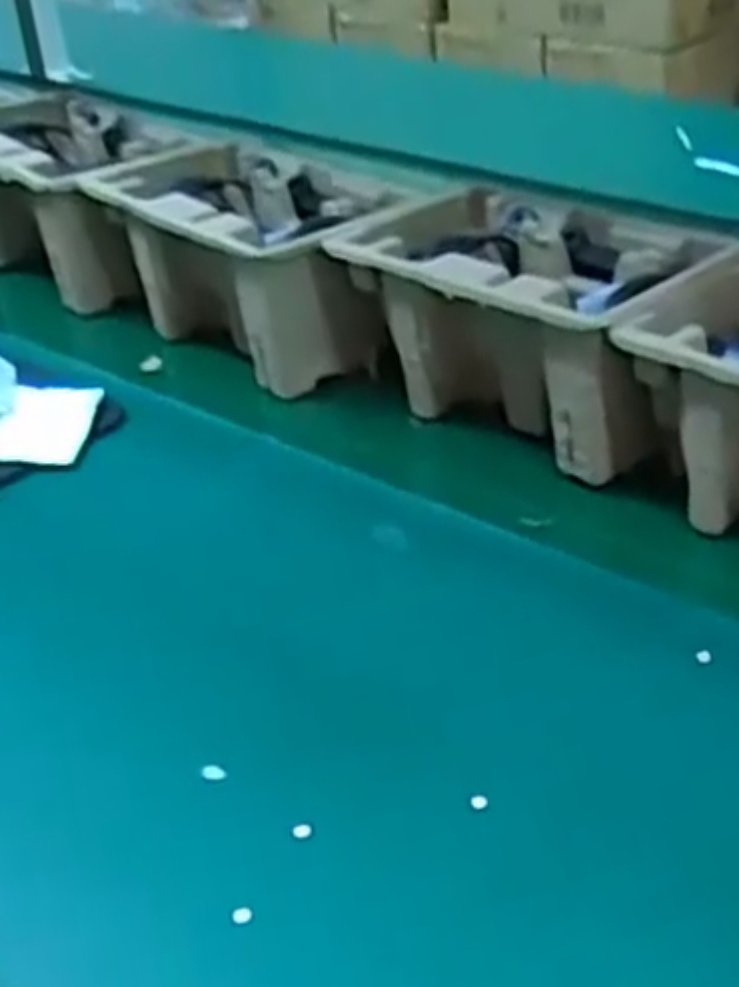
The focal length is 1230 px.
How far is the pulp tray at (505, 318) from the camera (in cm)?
77.4
